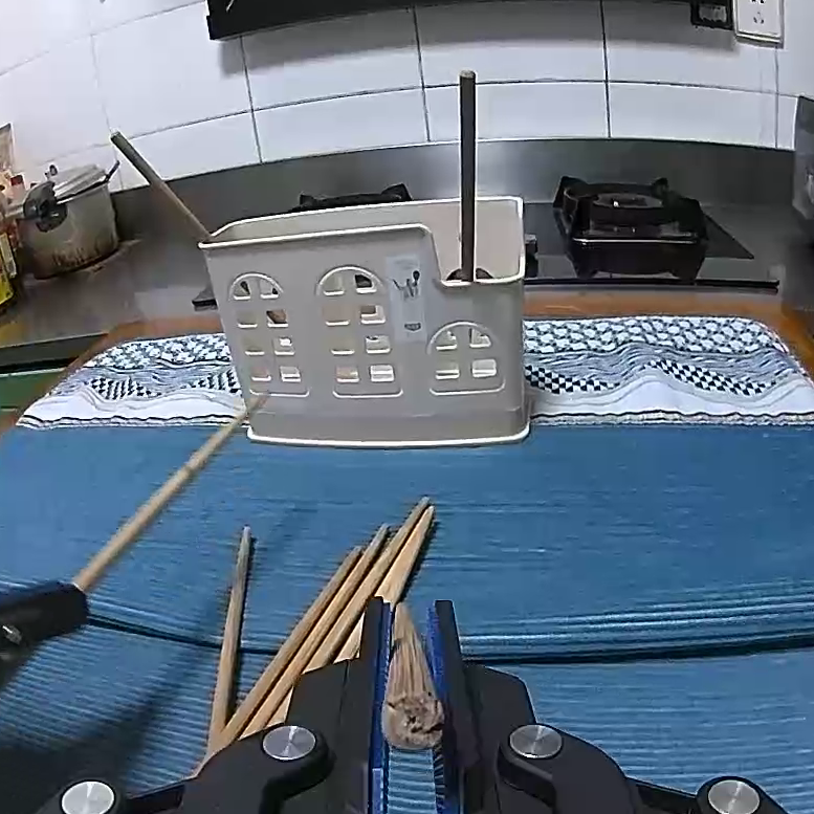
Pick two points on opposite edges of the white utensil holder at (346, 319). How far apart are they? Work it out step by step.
True size ≈ 15.6 cm
Opposite edges: (360, 207), (370, 445)
Size in pixels = √((370 - 360)² + (445 - 207)²) = 238 px
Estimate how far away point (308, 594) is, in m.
0.315
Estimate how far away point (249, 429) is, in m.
0.455
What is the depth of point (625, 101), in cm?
97.1
